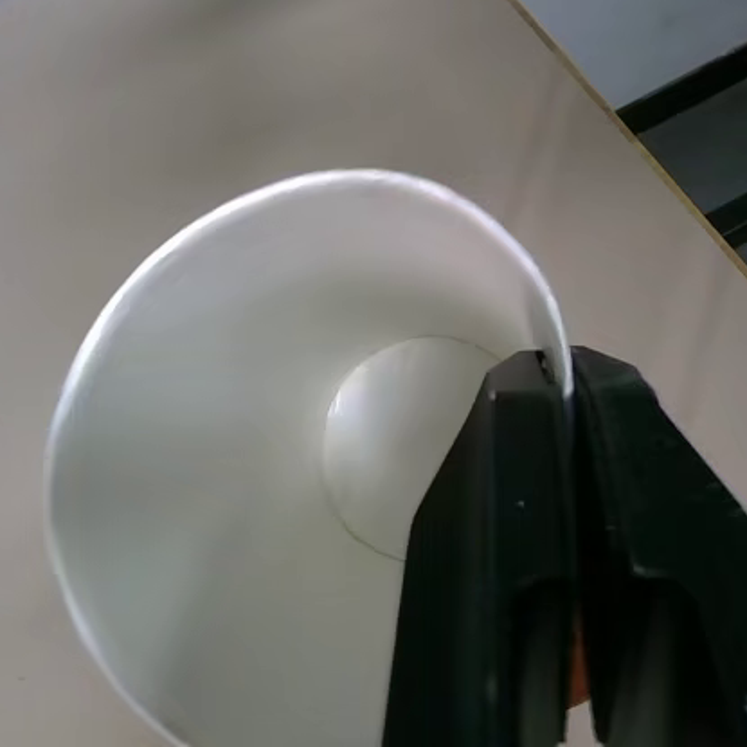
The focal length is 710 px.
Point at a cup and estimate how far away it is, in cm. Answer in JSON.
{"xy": [269, 391], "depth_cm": 12.7}
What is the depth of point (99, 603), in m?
0.082
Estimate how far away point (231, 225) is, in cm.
8.5
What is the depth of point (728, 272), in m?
0.273
